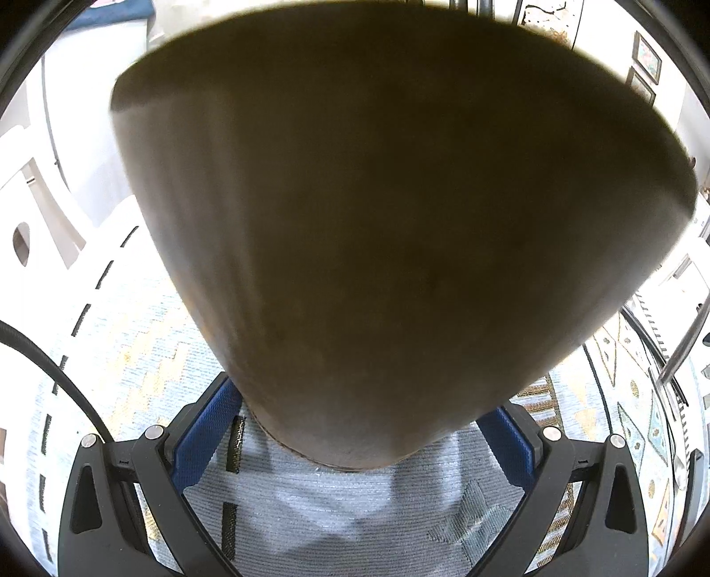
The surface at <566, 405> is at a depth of thirteen centimetres.
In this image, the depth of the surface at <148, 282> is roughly fifteen centimetres.
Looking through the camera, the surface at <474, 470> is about eleven centimetres away.
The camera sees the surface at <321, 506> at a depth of nine centimetres.
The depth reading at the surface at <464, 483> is ten centimetres.
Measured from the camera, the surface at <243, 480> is nine centimetres away.
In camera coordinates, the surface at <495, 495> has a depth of ten centimetres.
